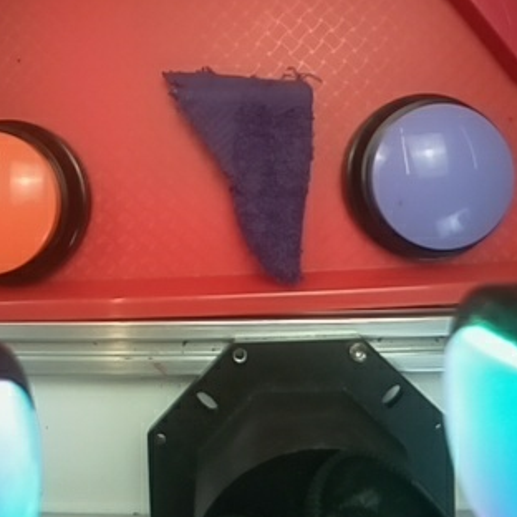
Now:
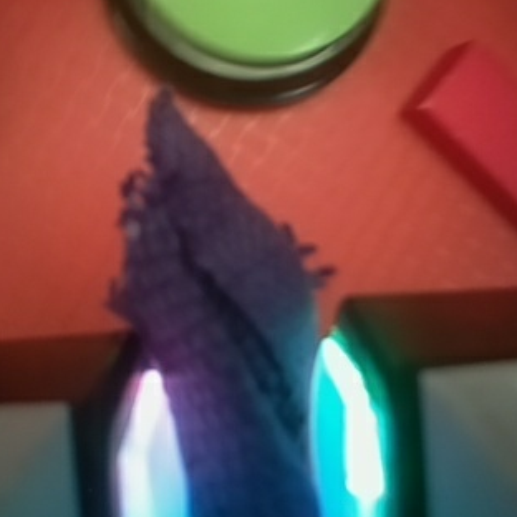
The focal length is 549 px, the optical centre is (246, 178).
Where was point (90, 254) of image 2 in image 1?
[226, 3]
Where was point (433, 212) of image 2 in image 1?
[428, 20]
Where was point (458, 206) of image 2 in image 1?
[445, 20]
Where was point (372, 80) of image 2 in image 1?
out of view
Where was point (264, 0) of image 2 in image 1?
out of view
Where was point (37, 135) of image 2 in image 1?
out of view
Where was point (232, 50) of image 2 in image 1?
out of view
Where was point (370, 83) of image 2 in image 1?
out of view
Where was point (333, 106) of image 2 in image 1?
out of view
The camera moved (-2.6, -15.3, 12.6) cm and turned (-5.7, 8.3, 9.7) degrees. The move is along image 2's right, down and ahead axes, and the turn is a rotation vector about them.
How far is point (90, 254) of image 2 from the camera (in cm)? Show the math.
Same point in image 1: (226, 3)
Lens distortion: small
Corrected for the turn = (226, 3) rotated by (5.7, -8.3, -9.7) degrees = (107, -50)
Shift in y = -50 - 254 = -304 px
Pixels from centre = -50 - 178 = -228 px
Depth = (focal length × move down - pixels from centre × move ahead) / shift = (549 × (-15.3) - (-228) × 12.6) / (-304) = (-8399.7 - (-2872.8)) / (-304) = -5526.9 / (-304) = 18.2 cm
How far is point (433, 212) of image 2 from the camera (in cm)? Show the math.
Same point in image 1: (428, 20)
Lens distortion: small
Corrected for the turn = (428, 20) rotated by (5.7, -8.3, -9.7) degrees = (315, -57)
Shift in y = -57 - 212 = -269 px
Pixels from centre = -57 - 178 = -235 px
Depth = (focal length × move down - pixels from centre × move ahead) / shift = (549 × (-15.3) - (-235) × 12.6) / (-269) = (-8399.7 - (-2961)) / (-269) = -5438.7 / (-269) = 20.2 cm
